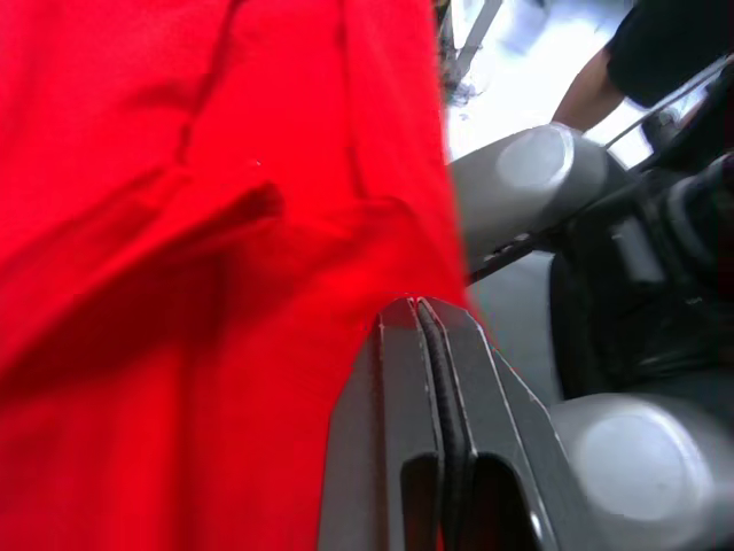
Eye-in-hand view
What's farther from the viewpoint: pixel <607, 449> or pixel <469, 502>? pixel <607, 449>
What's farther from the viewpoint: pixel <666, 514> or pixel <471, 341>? pixel <666, 514>
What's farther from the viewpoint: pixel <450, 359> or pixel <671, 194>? pixel <671, 194>
